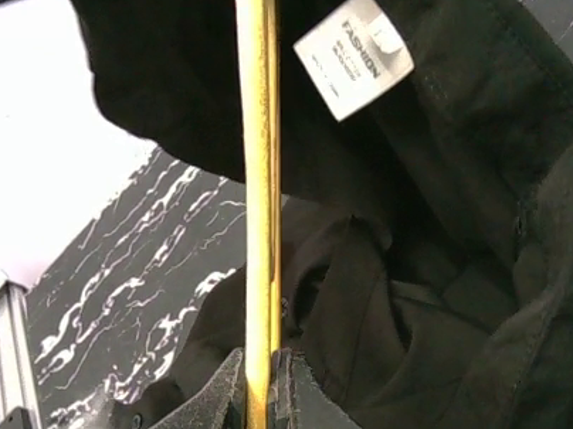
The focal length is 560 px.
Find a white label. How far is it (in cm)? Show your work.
Pixel: (355, 55)
Edge pixels: (313, 83), (392, 25)
Span in the image = √((392 − 313)² + (83 − 25)²) = 98 px
Actual span ≈ 3.2 cm
Depth = focal length × actual span / span in the image = 560 × 3.2 / 98 = 18.3 cm
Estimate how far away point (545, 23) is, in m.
0.377
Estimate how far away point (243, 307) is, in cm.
35.0
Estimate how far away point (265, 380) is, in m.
0.120
